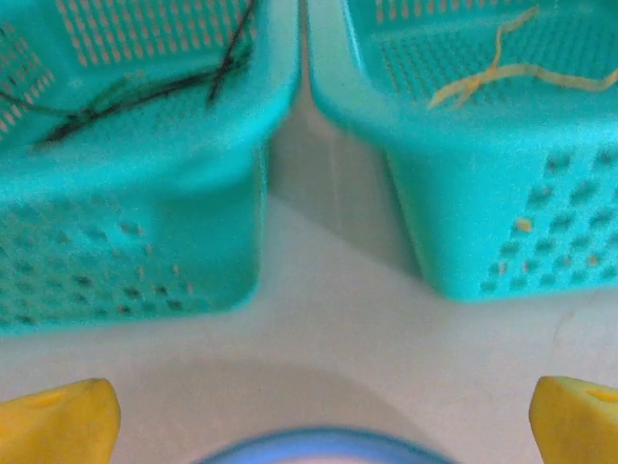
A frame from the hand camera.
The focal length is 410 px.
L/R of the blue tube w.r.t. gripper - Right
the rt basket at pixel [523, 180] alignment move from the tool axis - 4.6cm right, 4.4cm up
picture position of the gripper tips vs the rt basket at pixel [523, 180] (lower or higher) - Lower
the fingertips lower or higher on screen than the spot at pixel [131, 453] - Higher
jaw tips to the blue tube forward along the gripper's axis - 1.9cm
